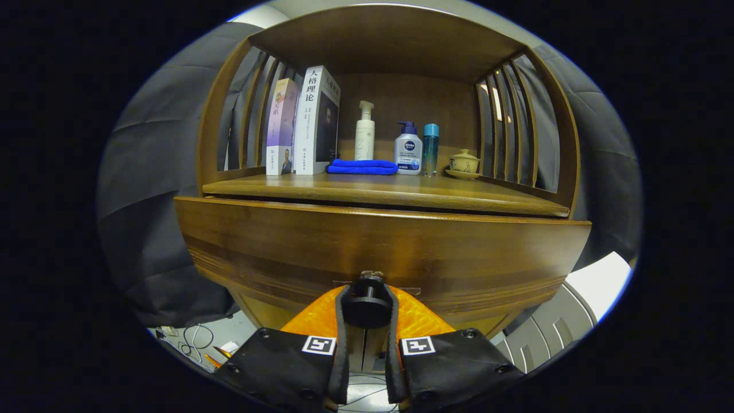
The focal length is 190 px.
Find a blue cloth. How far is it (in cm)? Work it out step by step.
Location: (375, 167)
Endpoints: (328, 166), (397, 168)
Size in the image = √((397 - 328)² + (168 - 166)²) = 69 px
Actual size ≈ 13.5 cm
Depth = focal length × actual size / size in the image = 190 × 13.5 / 69 = 37.2 cm
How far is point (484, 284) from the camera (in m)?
0.145
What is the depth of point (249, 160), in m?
0.311
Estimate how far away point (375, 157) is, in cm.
49.5
